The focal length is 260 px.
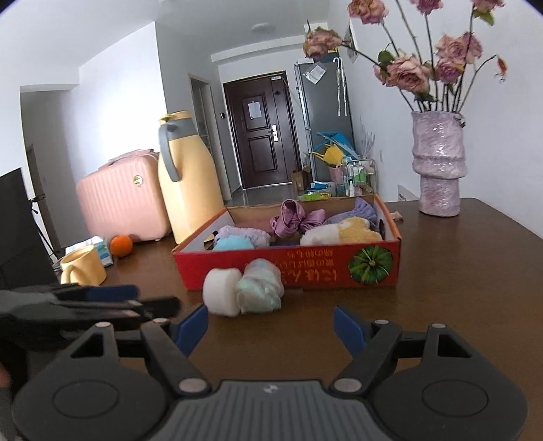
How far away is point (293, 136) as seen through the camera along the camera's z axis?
457.3 cm

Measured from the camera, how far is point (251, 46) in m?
3.841

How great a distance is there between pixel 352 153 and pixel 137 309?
2327mm

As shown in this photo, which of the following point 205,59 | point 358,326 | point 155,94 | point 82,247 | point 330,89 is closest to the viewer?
point 358,326

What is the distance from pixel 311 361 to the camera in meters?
0.228

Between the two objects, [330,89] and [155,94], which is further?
[330,89]

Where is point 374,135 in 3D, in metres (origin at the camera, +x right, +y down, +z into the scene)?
(0.808, -0.694, 1.909)

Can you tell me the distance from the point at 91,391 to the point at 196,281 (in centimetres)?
35.4

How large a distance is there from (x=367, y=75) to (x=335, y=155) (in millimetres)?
1002

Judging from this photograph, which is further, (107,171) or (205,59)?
(205,59)

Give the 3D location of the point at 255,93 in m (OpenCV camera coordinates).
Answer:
(-0.294, -2.340, 4.423)

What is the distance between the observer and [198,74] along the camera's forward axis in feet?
11.370

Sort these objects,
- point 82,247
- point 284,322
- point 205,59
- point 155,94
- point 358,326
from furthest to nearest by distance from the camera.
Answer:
point 205,59
point 155,94
point 82,247
point 284,322
point 358,326

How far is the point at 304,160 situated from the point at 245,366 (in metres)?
4.514

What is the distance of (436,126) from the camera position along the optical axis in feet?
1.467

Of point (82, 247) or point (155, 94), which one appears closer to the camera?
point (82, 247)

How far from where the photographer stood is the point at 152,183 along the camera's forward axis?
605mm

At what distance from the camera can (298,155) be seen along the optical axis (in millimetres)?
4669

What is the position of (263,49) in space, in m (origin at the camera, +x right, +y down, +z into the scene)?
(-0.132, -2.973, 3.842)

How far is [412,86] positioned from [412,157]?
0.975 m

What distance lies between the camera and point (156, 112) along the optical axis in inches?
100.90

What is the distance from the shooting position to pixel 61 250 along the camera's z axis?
326.2 centimetres

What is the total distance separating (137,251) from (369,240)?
559 millimetres
